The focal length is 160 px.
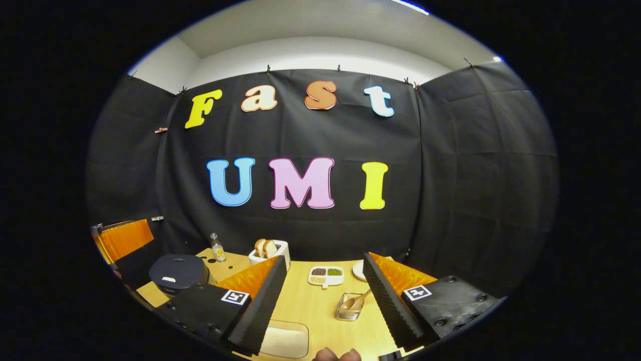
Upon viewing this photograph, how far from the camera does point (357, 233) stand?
3.002 feet

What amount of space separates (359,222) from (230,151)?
2.977 feet

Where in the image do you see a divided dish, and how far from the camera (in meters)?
(325,276), 0.623 meters

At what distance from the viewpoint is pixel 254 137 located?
0.837m

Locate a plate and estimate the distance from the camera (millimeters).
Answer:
[358,271], 636 millimeters

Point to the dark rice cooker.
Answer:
(178, 271)

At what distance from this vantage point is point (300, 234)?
0.890m

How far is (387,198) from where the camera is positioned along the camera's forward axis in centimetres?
92.1

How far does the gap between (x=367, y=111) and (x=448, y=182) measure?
0.711 meters

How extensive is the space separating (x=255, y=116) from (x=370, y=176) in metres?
0.801

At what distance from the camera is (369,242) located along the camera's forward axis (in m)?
0.923

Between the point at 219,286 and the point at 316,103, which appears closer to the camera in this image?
the point at 219,286

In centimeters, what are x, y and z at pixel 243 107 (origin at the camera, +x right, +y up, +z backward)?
(-49.5, 54.8, -81.7)

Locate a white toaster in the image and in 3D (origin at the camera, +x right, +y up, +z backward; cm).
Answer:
[283, 249], at (-17.7, -34.3, -67.1)

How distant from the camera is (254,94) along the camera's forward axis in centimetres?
82.5

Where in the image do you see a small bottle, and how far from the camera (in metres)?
(216,248), 0.666 metres

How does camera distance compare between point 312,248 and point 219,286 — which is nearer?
point 219,286

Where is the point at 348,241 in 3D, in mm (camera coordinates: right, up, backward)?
(159, -393, -912)

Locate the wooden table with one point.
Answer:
(310, 311)

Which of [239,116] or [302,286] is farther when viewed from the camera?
[239,116]

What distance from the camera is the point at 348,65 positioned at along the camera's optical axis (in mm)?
918

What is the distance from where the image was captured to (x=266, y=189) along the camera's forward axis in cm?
86.2

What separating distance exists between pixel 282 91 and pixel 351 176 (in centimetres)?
74.0
